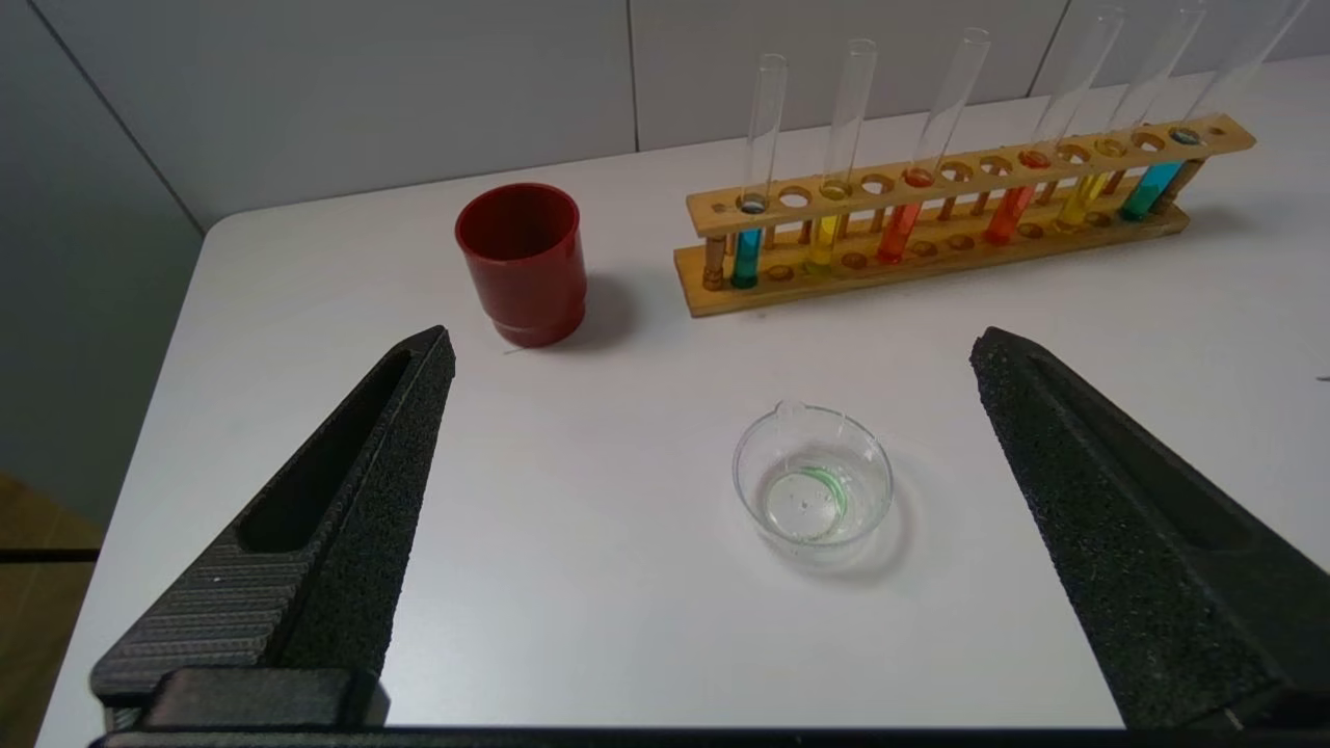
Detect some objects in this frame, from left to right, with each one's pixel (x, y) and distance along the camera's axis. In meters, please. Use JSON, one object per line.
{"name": "red cup", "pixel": [520, 243], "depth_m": 0.497}
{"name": "clear glass beaker", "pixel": [816, 481], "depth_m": 0.409}
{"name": "wooden test tube rack", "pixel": [947, 239], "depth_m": 0.514}

